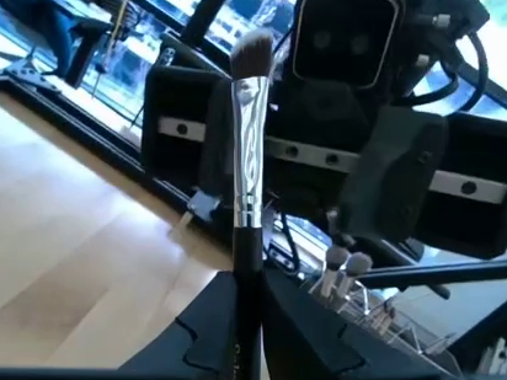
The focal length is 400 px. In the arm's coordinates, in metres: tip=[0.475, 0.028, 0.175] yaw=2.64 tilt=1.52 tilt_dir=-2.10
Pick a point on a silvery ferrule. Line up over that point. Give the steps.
Silvery ferrule: at (246, 166)
Going straight down, the gripper lands at: (235, 288)
Gap right in the image ≈ -0.015 m (measured parallel to the ground, though from here the point appears right of the landing spot)
Gap up in the image ≈ 0.007 m
Image right, in the arm's axes = (cos(yaw), sin(yaw)) = (cos(2.64), sin(2.64)) = (-0.877, 0.481)
Image up, in the arm's axes = (-sin(yaw), cos(yaw)) = (-0.481, -0.877)
Move = gap right * image right + gap up * image up = -0.015 * (-0.877, 0.481) + 0.007 * (-0.481, -0.877) = (0.010, -0.013) m
New position = tip + move = (0.475, 0.028) + (0.010, -0.013) = (0.485, 0.015) m
Distance to move = sqrt(0.010^2 + (-0.013)^2) = 0.016 m
Lined up already (within 0.02 m)? 0.016 < 0.02, so yes
